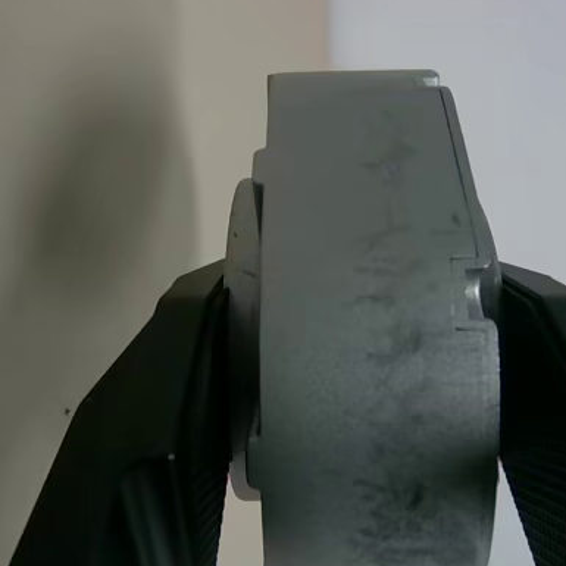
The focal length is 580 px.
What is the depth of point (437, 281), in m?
0.073
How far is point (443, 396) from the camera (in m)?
0.069
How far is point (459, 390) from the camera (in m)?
0.069
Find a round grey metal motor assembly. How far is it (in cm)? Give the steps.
Location: (362, 265)
Opposite edges: (228, 326), (494, 326)
Span in the image = 494 - 228 = 266 px
Actual span ~ 3.5 cm
Depth = focal length * actual span / span in the image = 580 * 3.5 / 266 = 7.6 cm
